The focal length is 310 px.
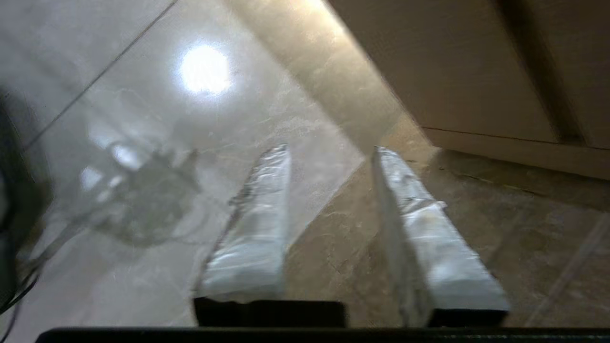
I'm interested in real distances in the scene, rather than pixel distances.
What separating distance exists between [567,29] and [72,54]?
739 millimetres

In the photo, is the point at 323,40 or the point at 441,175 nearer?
the point at 441,175

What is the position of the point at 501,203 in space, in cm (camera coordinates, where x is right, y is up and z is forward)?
(31.2, -5.2, 48.5)

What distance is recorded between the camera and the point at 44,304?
635 mm

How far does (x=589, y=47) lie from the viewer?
28.3 cm

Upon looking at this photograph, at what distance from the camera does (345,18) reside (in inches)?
19.80

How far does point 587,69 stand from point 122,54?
2.340ft

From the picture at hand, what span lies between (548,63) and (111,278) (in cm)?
85.1

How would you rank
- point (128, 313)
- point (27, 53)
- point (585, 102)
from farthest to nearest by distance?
1. point (128, 313)
2. point (27, 53)
3. point (585, 102)

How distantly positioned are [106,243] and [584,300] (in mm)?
808

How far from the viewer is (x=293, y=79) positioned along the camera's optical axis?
737 mm

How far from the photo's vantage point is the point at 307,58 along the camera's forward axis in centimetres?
73.9

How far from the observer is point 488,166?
549 millimetres

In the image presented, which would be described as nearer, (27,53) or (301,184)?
(27,53)

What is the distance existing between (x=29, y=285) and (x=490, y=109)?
35.62 inches

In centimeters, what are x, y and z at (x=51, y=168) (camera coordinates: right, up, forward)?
(-49.4, 0.4, 59.1)

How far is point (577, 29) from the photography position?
279 millimetres

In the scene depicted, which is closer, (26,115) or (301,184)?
(26,115)

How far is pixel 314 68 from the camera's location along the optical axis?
75.0 cm

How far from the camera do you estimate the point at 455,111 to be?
50.5 centimetres

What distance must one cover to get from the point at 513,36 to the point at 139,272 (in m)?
0.800

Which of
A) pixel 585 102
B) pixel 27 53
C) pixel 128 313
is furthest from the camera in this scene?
pixel 128 313

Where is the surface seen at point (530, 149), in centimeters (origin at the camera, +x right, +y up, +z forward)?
(33.4, 3.2, 45.2)
